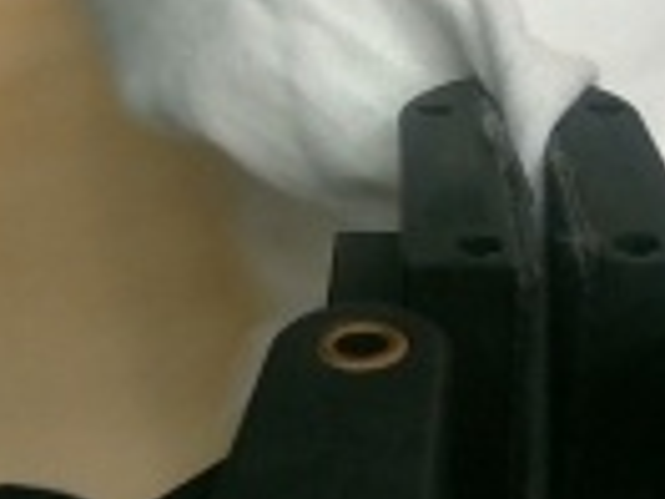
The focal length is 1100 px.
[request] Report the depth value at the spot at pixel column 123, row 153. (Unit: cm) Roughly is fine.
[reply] 33 cm
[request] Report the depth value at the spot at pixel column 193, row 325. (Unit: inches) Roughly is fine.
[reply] 11 in
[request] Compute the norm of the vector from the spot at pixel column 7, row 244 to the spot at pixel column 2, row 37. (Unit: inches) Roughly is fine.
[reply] 3 in
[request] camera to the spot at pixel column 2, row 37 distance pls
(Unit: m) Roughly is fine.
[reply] 0.36 m
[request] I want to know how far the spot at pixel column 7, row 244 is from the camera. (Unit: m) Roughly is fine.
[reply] 0.31 m
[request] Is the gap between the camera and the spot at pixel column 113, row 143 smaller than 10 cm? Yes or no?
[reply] no
